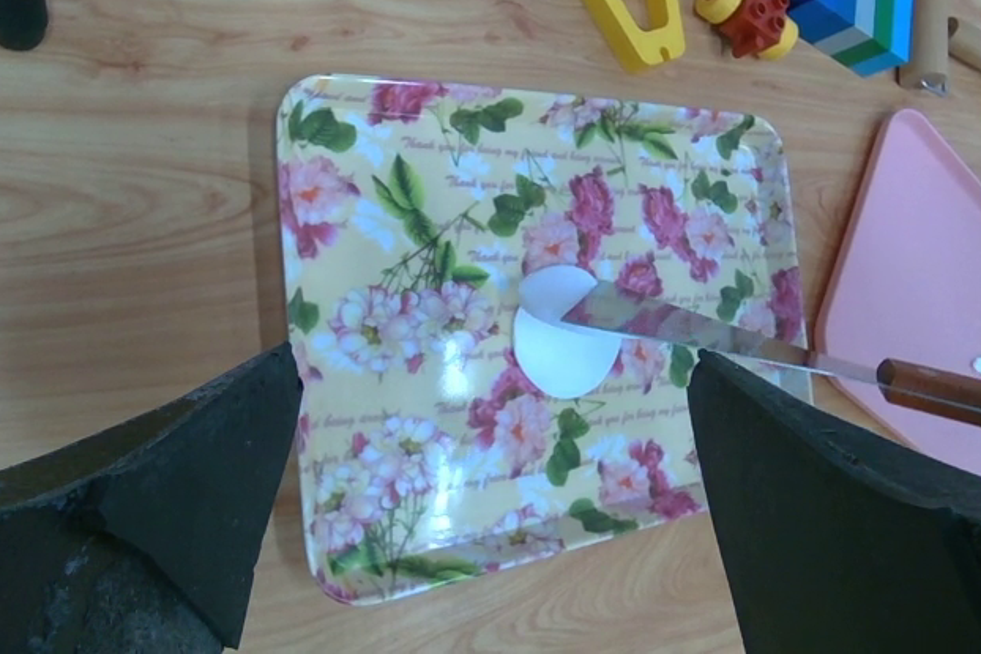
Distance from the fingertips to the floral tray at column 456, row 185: 17.7cm.
